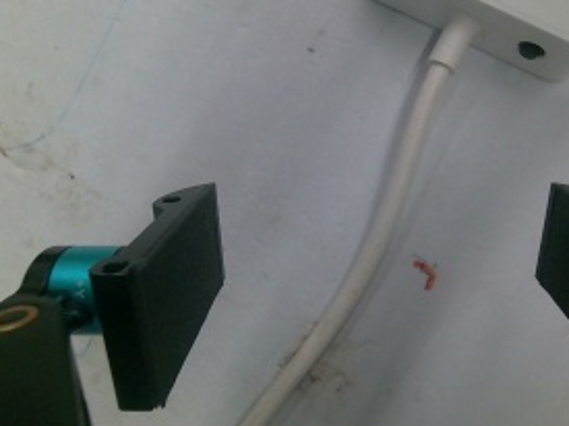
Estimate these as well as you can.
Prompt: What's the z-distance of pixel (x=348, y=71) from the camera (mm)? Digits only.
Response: 164

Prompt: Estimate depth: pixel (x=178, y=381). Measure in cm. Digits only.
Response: 17.1

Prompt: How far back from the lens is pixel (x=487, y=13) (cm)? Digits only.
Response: 13.2

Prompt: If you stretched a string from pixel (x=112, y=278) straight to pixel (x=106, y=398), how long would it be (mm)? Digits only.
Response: 125

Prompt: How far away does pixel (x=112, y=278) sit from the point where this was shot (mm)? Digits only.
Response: 73

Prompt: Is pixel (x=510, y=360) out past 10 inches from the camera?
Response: no

